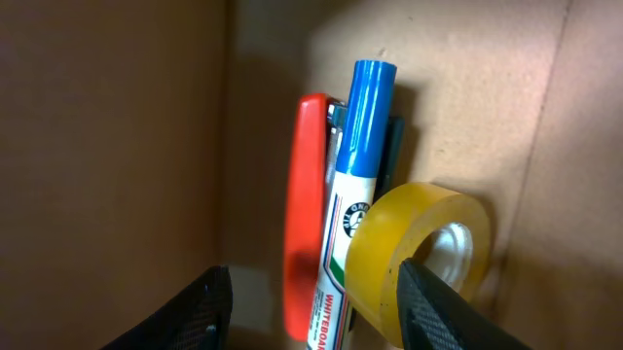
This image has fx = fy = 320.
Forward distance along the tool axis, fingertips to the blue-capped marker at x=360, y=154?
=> about 0.028 meters
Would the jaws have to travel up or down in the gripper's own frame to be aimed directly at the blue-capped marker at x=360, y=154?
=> up
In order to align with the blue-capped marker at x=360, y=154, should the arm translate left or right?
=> right
